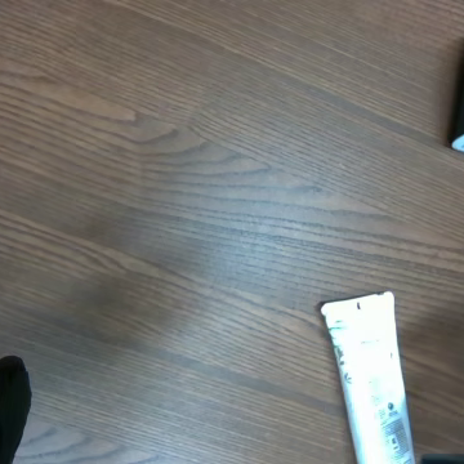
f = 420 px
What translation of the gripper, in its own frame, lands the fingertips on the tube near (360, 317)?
right 4.5 inches, down 7.1 inches, forward 10.2 inches
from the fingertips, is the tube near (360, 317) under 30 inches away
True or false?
true
